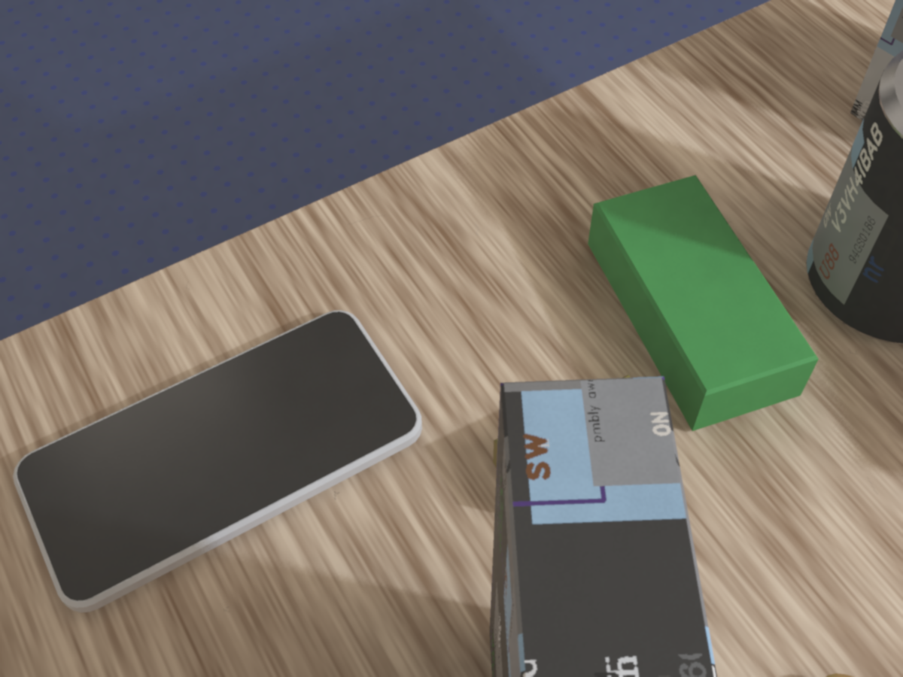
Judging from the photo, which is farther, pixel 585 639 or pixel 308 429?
pixel 308 429

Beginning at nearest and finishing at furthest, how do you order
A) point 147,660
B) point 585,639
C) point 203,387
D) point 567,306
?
point 585,639, point 147,660, point 203,387, point 567,306

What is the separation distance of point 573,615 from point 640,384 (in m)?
0.057

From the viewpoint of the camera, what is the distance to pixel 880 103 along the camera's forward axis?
38.1 centimetres

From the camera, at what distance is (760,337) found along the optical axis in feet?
1.357

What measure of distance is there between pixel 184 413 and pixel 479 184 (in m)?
0.180

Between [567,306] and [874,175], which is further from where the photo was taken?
[567,306]

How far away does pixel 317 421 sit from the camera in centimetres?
42.0

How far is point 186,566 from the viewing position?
0.395m

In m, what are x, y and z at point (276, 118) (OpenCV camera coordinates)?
(-0.234, -0.295, 1.395)

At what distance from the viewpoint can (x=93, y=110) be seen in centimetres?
140.9

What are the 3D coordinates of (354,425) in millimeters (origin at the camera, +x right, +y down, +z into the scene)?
(-39, 35, 419)

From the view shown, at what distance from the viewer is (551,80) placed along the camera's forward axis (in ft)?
4.687

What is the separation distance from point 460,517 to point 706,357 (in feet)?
0.377

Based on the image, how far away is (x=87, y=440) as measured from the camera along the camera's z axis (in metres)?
0.417

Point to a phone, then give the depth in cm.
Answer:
[211,457], 41.2 cm

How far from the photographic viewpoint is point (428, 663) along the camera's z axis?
0.373 metres

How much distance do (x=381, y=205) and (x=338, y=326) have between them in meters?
0.078
